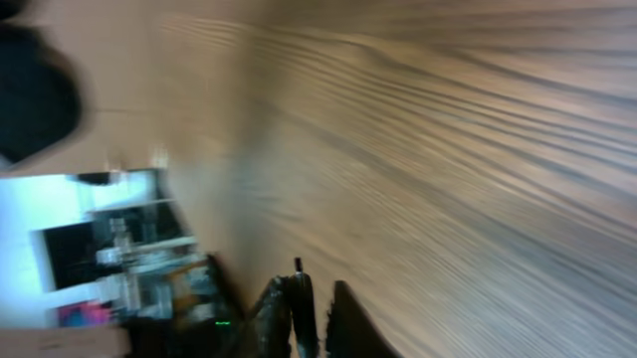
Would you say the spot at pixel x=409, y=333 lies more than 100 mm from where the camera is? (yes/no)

Yes

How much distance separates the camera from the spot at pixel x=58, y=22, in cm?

It's about 64.9 cm away.

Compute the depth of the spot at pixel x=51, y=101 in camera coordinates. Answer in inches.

Maybe 7.7 in.

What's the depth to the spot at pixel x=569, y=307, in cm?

The camera is 13.5 cm from the spot at pixel x=569, y=307.

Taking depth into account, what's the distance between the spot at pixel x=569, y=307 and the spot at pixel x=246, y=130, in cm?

Roughly 31.4 cm.

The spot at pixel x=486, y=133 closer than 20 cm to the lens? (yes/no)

Yes

